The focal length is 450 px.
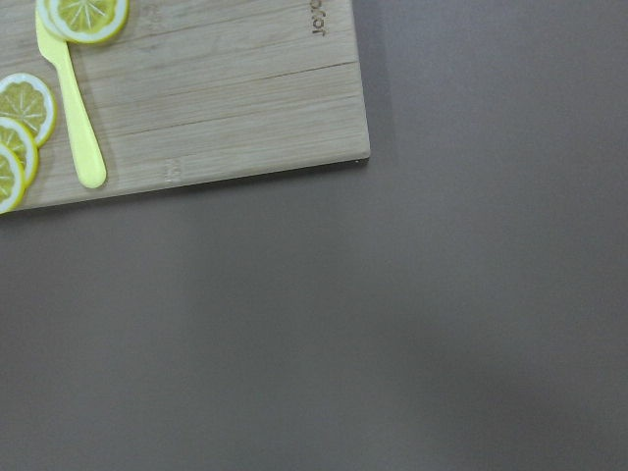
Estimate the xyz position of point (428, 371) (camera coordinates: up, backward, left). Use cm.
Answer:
(-9.8, -32.5, -8.1)

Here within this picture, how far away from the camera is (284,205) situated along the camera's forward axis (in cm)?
33.3

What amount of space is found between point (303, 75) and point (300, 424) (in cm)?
25.4

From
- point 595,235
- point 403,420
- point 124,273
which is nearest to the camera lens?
point 595,235

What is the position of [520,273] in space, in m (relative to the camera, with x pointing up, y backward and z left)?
(-0.027, -0.312, -0.141)

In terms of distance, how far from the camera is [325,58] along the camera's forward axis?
310 mm

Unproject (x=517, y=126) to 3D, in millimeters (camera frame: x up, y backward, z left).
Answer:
(73, -307, -137)

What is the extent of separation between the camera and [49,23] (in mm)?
323

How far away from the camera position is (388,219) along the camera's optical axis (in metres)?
0.323

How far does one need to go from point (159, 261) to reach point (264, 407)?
0.450 ft

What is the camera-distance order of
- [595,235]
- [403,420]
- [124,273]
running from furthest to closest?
[124,273] > [403,420] > [595,235]

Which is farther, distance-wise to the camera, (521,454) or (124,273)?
(124,273)

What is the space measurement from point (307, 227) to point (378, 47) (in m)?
0.136

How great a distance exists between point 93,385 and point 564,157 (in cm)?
39.0

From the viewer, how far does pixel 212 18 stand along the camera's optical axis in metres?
0.319

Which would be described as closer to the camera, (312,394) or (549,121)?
(549,121)

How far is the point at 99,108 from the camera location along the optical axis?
0.335 m

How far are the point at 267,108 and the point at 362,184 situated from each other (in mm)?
86

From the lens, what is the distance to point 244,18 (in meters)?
0.316

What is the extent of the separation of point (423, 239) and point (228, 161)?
5.89 inches

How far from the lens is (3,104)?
333 millimetres

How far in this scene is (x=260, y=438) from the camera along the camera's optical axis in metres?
0.346
